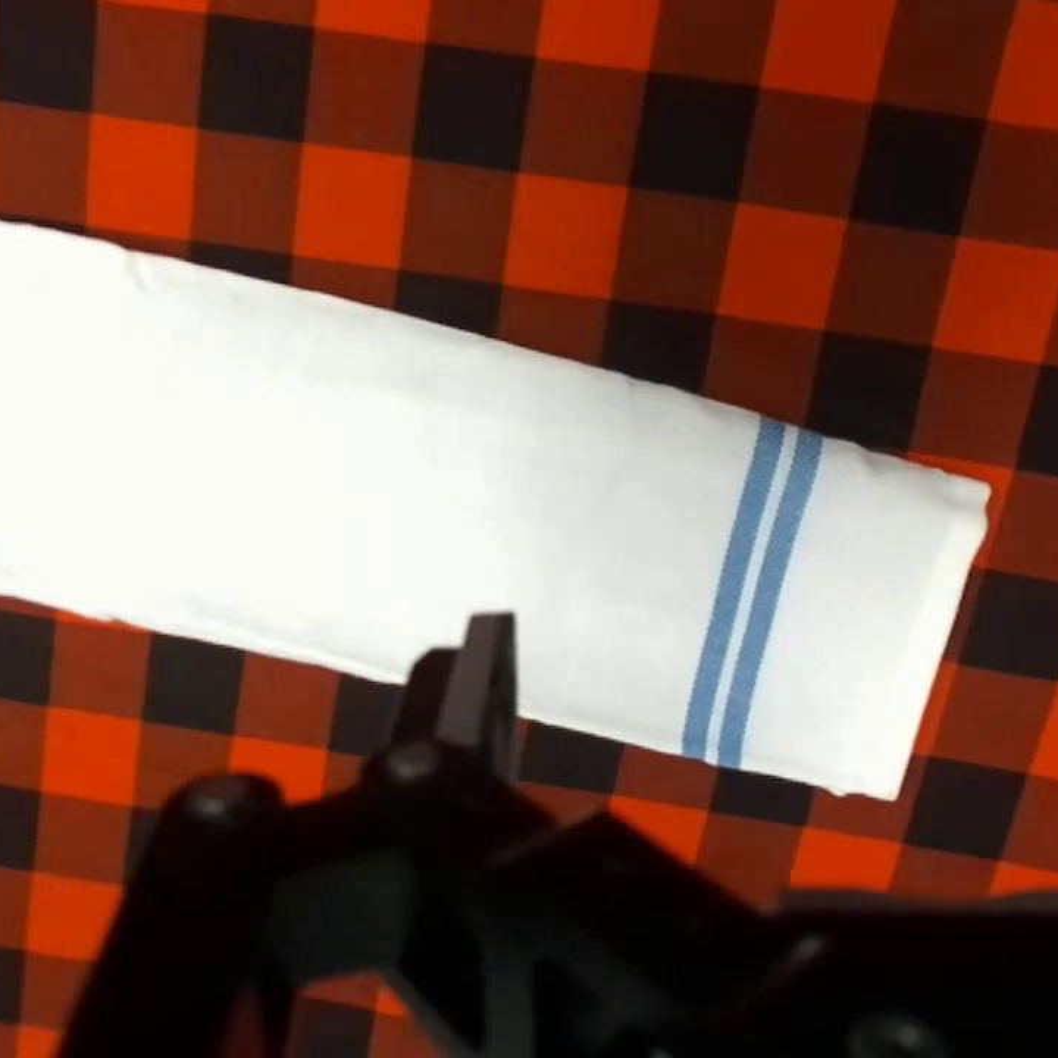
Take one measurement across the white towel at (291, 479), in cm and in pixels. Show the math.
Physical size: about 14.7 cm
Endpoints: (252, 648), (333, 299)
Size in pixels = sqrt((333 - 252)^2 + (648 - 299)^2) = 358 px
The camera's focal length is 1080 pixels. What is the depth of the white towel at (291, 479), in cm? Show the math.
Distance from the camera = focal length * physical size / size in pixels = 1080 * 14.7 / 358 = 44.3 cm
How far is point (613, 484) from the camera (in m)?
0.419
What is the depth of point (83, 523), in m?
0.439
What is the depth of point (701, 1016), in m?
0.077
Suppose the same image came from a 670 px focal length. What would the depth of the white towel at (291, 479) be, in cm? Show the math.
Distance from the camera = focal length * physical size / size in pixels = 670 * 14.7 / 358 = 27.5 cm
